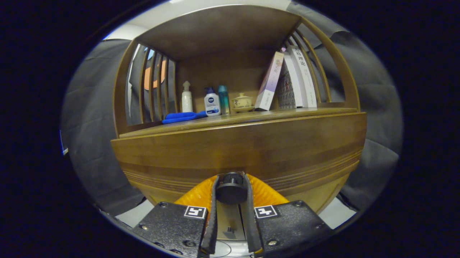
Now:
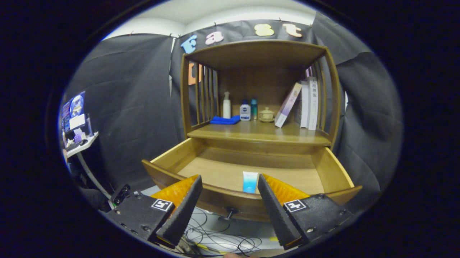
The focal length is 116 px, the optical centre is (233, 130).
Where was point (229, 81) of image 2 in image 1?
[189, 70]
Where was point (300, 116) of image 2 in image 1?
[291, 92]
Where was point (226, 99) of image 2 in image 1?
[185, 90]
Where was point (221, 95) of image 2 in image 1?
[180, 90]
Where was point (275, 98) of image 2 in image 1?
[251, 82]
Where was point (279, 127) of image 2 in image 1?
[265, 109]
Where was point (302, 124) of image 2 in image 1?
[296, 103]
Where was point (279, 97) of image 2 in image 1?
[256, 80]
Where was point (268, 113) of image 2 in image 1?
[244, 98]
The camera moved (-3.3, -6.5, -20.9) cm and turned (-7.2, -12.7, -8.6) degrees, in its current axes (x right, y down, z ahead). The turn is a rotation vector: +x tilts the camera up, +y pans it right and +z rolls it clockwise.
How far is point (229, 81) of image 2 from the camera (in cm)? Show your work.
Match in image 1: (189, 70)
Lens distortion: too large to triangulate
Depth ≈ 66.2 cm
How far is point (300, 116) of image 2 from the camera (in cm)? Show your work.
Match in image 1: (291, 92)
Lens distortion: too large to triangulate
Depth ≈ 46.4 cm
